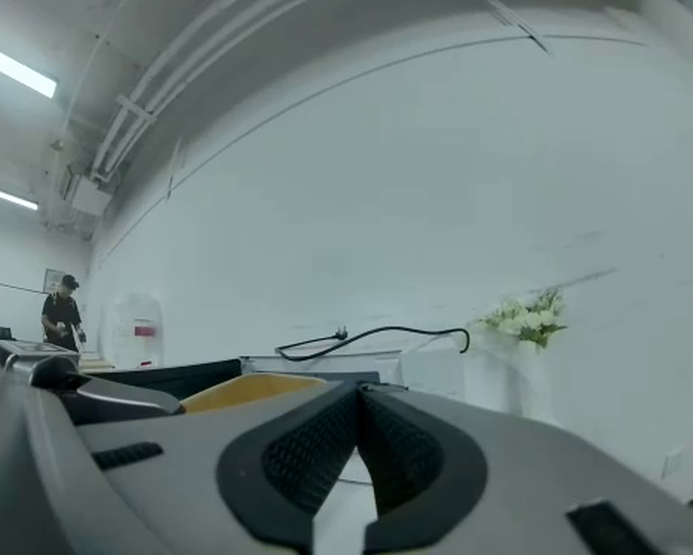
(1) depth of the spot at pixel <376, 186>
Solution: ~2.6ft
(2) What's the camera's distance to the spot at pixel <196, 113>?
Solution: ~5.9ft
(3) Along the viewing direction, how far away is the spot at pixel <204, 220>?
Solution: ~4.1ft
